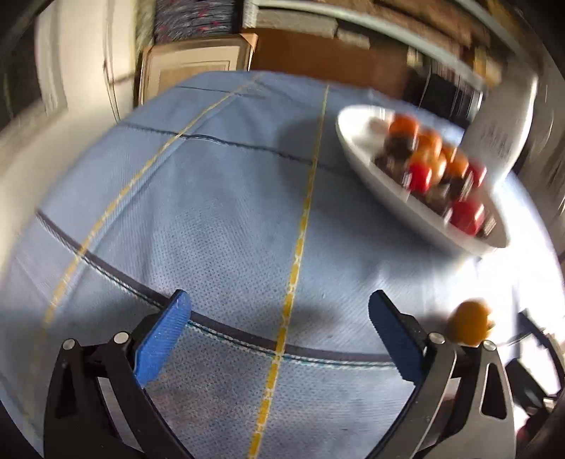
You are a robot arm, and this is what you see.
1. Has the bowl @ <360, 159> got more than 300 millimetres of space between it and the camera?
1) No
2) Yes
1)
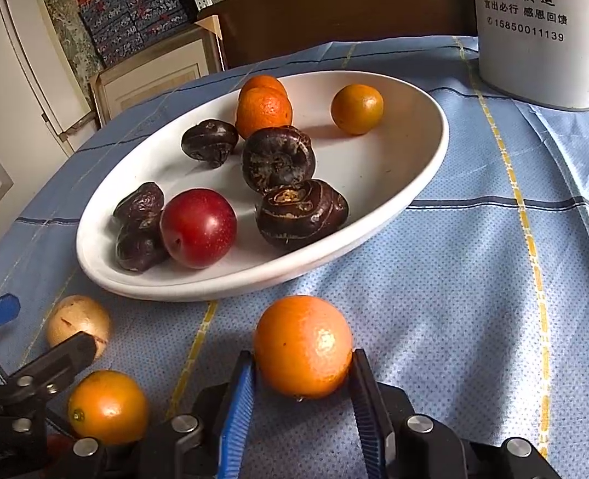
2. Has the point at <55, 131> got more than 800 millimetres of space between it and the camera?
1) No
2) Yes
2)
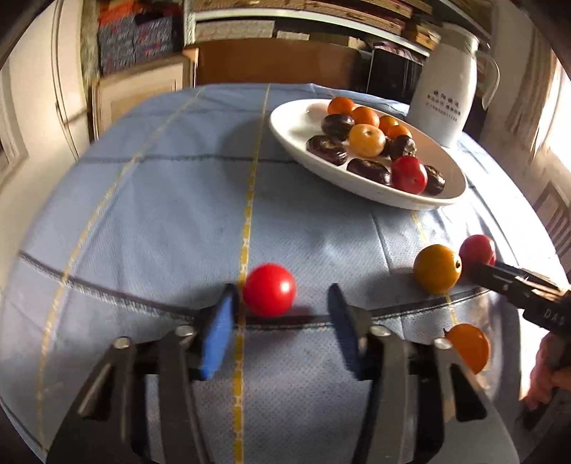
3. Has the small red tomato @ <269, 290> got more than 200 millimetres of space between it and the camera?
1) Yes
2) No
2)
